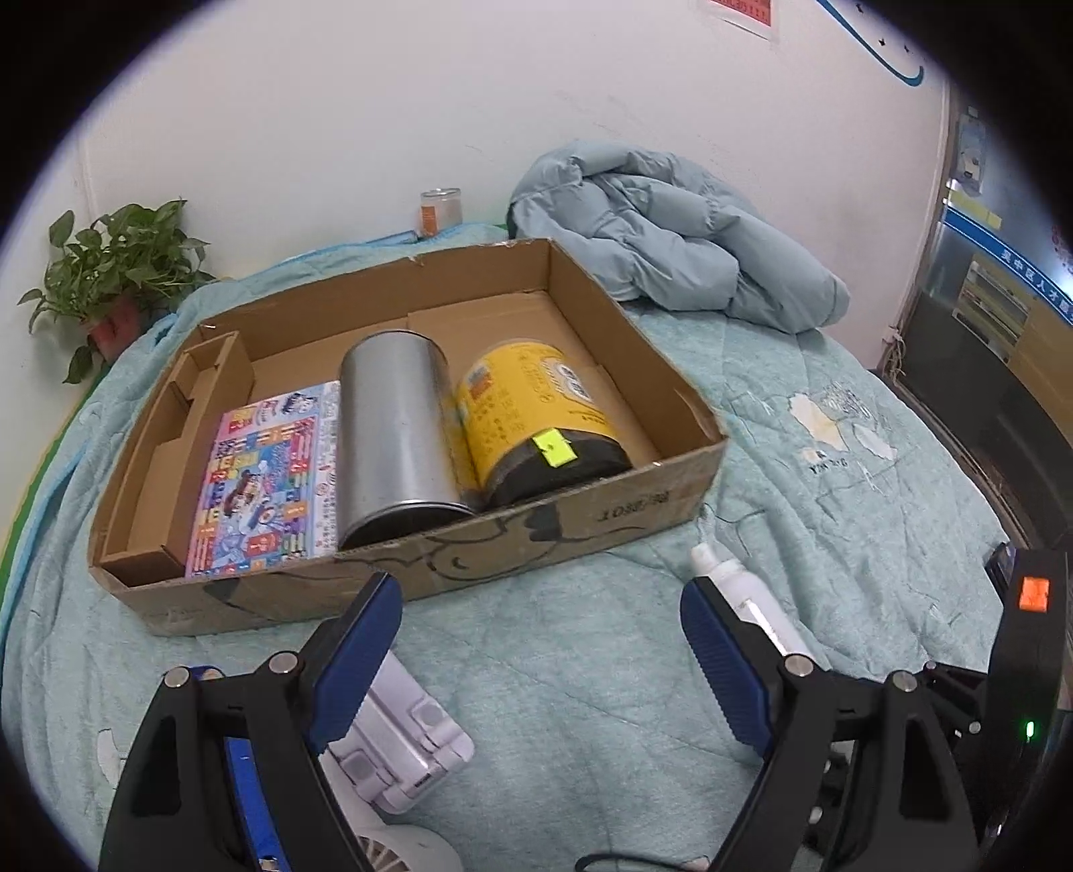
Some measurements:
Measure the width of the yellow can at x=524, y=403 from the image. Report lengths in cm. roughly 7 cm
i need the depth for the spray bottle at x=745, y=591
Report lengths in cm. roughly 20 cm
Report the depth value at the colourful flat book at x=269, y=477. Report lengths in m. roughly 0.24 m
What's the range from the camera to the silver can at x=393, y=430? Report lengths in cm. roughly 21 cm
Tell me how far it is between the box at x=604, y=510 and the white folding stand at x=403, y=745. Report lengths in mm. roughly 159 mm
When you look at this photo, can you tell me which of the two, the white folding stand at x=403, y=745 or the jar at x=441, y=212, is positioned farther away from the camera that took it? the jar
